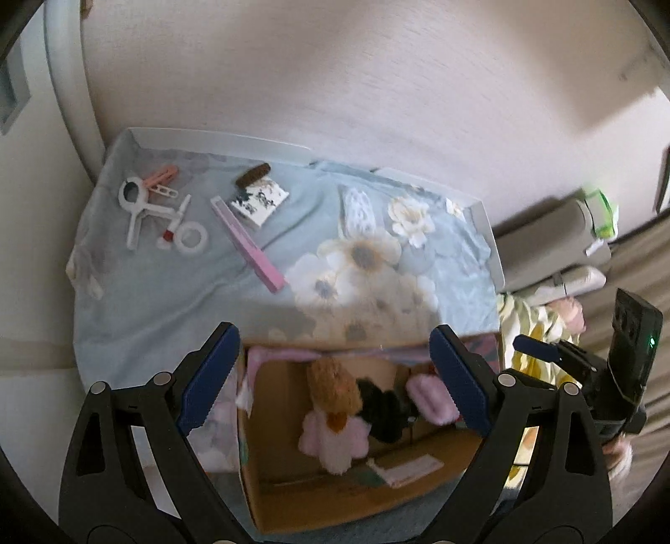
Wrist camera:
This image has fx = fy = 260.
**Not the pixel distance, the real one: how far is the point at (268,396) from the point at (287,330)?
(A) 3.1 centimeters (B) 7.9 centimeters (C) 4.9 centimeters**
B

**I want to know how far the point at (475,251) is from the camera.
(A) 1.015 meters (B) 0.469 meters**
B

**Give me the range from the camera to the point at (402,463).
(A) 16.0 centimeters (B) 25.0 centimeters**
B

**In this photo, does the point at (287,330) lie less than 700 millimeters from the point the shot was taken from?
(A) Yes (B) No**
A

